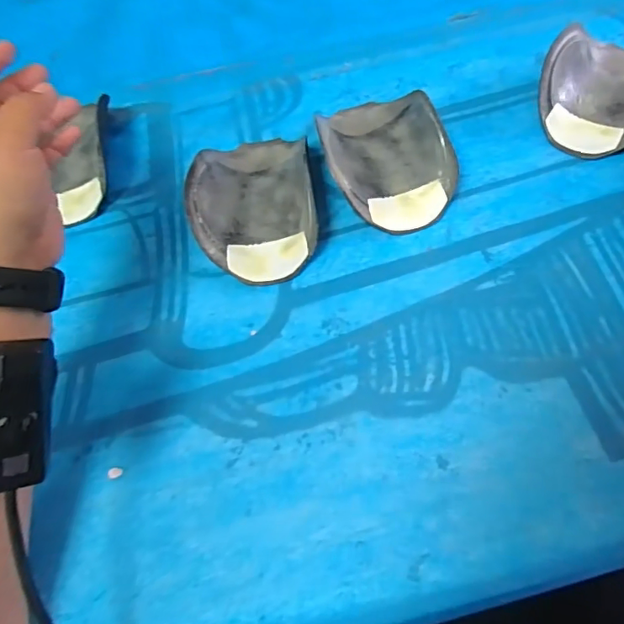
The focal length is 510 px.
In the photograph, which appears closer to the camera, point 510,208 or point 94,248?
point 510,208

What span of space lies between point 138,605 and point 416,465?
0.18 m

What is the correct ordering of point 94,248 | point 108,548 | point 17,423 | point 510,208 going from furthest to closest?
point 94,248
point 510,208
point 108,548
point 17,423

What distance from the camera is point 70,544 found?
0.35 metres

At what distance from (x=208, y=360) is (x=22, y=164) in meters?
0.17

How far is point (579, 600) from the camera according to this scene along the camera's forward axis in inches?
14.74

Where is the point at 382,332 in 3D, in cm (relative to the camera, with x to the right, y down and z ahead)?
(5.3, 1.4, 37.1)

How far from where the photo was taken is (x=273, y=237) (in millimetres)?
418

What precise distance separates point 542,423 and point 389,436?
0.10 meters

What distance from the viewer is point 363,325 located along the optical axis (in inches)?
14.81

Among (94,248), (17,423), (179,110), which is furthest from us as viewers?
(179,110)

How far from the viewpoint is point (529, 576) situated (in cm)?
29.5

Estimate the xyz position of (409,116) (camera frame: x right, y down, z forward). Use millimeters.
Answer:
(87, -174, 428)

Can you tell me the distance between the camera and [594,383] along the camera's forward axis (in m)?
0.33

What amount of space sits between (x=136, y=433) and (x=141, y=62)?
41.3 cm

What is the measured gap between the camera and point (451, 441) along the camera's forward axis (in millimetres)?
327

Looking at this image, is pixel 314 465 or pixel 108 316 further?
pixel 108 316

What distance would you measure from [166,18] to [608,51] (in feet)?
1.64

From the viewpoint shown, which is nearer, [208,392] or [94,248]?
[208,392]

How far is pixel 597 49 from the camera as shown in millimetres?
443

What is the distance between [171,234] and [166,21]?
1.039ft

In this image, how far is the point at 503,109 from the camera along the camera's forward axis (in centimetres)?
44.8

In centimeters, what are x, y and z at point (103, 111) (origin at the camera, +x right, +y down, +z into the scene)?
(-20.5, -20.1, 51.0)
